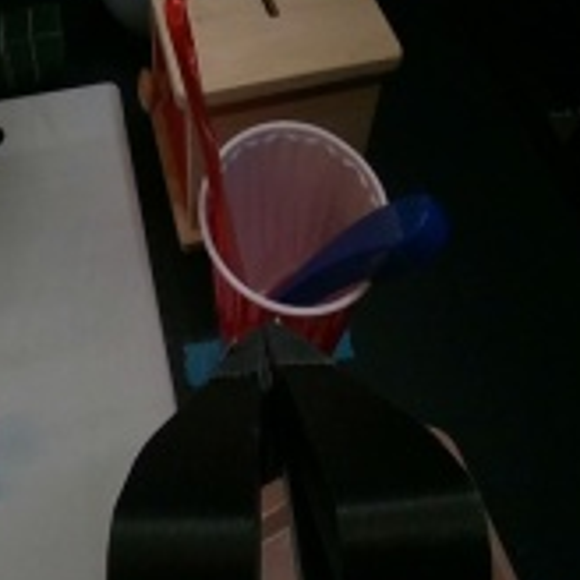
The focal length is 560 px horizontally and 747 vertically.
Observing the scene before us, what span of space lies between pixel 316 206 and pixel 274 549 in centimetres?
14.8

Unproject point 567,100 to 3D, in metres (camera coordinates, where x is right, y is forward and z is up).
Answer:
(0.242, 0.505, 0.124)

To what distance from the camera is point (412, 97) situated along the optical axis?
521 mm

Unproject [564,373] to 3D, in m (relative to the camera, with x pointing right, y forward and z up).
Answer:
(0.186, 0.396, -0.043)

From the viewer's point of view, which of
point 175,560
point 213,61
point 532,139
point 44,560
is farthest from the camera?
point 532,139

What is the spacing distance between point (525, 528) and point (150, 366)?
23.6cm

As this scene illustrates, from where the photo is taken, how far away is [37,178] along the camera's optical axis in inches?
15.92

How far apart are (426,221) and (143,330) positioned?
0.21 m

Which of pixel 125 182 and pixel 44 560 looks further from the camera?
pixel 125 182

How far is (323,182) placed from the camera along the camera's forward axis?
1.057ft

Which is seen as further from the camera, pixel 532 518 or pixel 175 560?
pixel 532 518

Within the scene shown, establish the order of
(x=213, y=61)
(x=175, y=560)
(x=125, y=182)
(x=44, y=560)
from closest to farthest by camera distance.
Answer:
(x=175, y=560) → (x=44, y=560) → (x=213, y=61) → (x=125, y=182)

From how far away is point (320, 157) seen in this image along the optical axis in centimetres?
31.6

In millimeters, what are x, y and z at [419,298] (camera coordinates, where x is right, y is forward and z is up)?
(92, 409, -5)

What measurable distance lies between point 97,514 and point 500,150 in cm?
39.9

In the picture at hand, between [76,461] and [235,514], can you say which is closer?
[235,514]

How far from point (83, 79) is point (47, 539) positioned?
0.991 ft

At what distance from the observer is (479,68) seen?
0.56 metres

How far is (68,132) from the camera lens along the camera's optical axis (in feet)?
1.42

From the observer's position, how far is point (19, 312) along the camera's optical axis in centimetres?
34.9

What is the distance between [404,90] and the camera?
524mm

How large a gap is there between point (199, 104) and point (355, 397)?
156 mm

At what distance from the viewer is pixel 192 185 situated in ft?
1.19
